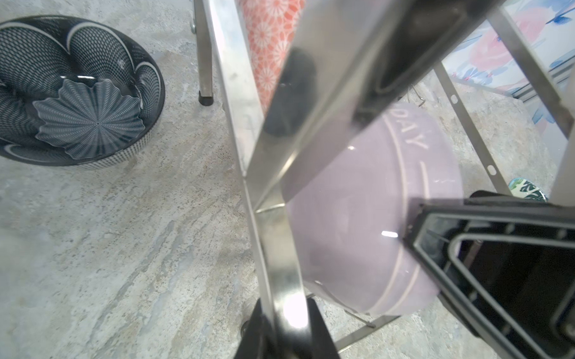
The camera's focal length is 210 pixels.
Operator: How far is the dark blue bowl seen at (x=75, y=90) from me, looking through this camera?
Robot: Roughly 187 millimetres from the viewpoint.
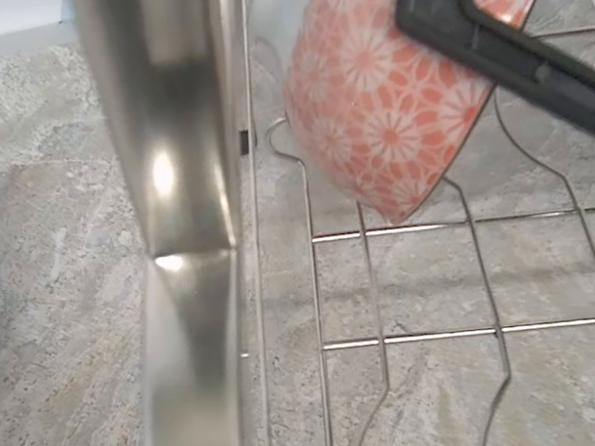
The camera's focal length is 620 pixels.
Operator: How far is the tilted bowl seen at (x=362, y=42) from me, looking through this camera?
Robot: Roughly 148 millimetres from the viewpoint.
